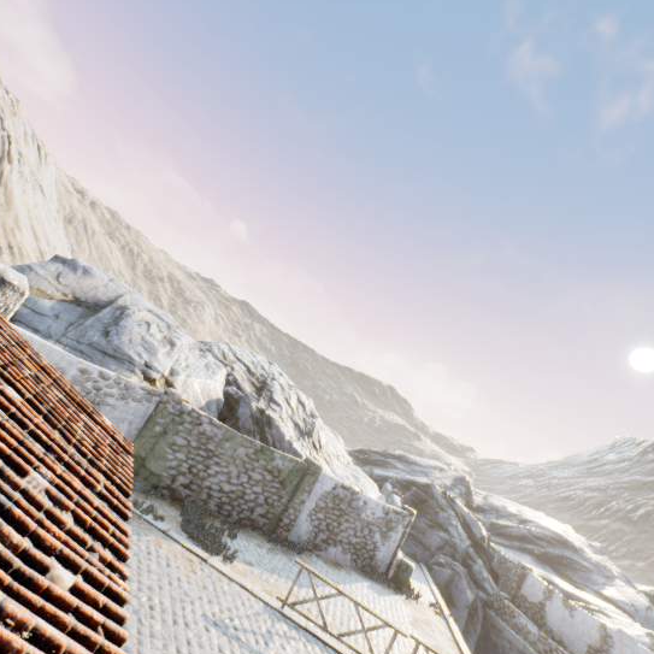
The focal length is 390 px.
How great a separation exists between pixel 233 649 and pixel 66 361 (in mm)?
8754

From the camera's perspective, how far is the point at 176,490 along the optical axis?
13666 millimetres

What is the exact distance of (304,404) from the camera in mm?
26997

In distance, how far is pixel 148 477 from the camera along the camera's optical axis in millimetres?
13262

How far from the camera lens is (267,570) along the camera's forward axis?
40.6 feet

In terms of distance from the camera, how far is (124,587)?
309 centimetres

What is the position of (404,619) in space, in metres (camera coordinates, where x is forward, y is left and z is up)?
(14.43, -2.89, -10.90)

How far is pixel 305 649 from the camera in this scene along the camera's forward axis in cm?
941

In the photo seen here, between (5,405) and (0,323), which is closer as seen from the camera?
(5,405)

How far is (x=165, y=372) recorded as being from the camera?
1489 centimetres

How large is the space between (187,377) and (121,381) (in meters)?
3.40

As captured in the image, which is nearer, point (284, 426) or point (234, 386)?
point (284, 426)

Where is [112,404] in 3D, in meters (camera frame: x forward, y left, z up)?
(12.54, 6.84, -2.47)

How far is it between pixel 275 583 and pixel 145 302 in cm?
1431

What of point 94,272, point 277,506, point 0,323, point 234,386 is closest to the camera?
point 0,323

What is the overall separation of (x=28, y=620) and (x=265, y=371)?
83.6 feet

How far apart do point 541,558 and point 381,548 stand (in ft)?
71.7

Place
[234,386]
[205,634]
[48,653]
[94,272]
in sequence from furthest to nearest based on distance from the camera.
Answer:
[234,386] > [94,272] > [205,634] > [48,653]

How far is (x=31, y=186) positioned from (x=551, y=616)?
5292 cm

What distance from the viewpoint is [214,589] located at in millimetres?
9818

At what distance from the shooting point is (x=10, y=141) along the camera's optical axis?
33.7m

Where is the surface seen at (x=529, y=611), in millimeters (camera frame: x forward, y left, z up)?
(21817, -11513, -16145)
